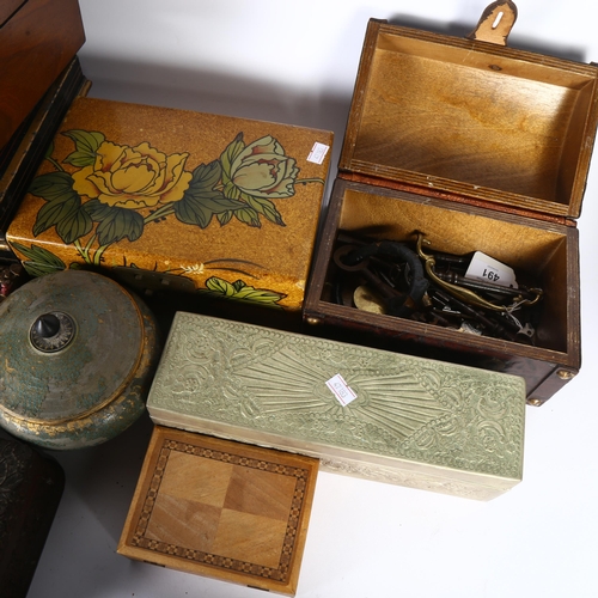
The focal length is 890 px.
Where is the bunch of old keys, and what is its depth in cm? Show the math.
Location: (433, 287)
Opposite edges: (335, 261), (538, 316)
Size in the image = sqrt((538 - 335)^2 + (316 - 261)^2) = 210 px
Actual size ≈ 16.2 cm
Depth = focal length * actual size / size in the image = 890 * 16.2 / 210 = 68.7 cm
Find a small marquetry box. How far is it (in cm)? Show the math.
Location: (221, 510)
Opposite edges: (135, 493), (305, 526)
Size in the image = sqrt((305 - 135)^2 + (526 - 493)^2) = 173 px
Actual size ≈ 11.9 cm
Depth = focal length * actual size / size in the image = 890 * 11.9 / 173 = 61.2 cm
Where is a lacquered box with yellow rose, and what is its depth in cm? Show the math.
Location: (177, 200)
Opposite edges: (29, 190), (318, 209)
Size in the image = sqrt((318 - 29)^2 + (209 - 190)^2) = 290 px
Actual size ≈ 21.3 cm
Depth = focal length * actual size / size in the image = 890 * 21.3 / 290 = 65.4 cm
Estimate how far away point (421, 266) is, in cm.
66.9
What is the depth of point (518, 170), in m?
0.695
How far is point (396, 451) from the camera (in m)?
0.602
